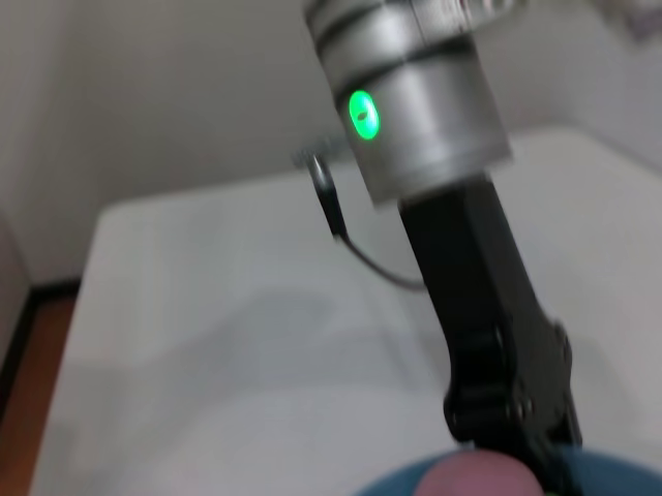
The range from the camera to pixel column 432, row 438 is 0.408 meters.
